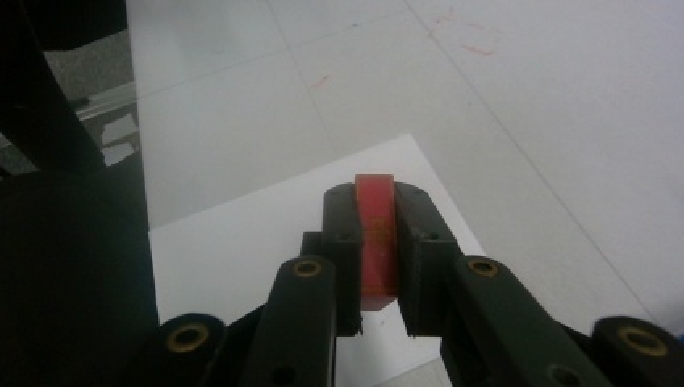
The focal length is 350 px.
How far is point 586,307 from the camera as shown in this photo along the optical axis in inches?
5.80

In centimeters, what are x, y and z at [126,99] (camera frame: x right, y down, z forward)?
(-69.3, -30.3, 112.4)

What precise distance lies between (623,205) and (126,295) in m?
0.243

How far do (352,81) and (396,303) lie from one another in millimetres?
137

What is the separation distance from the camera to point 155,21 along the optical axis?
26.5 cm

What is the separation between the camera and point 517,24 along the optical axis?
0.760ft

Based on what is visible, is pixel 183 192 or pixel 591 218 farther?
pixel 183 192

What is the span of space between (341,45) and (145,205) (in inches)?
6.20

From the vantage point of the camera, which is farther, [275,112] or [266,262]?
[275,112]

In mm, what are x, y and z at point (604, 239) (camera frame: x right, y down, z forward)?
(121, 21, 160)

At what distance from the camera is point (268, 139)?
205 millimetres

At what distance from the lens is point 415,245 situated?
76 millimetres

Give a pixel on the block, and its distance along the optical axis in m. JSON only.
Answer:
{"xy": [375, 234], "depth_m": 0.094}

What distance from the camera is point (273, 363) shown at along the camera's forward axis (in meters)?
0.049

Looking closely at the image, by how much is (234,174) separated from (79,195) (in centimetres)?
8.9

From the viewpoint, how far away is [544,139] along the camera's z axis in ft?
0.616

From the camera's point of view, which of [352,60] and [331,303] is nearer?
[331,303]

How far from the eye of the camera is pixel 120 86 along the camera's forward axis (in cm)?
115.6
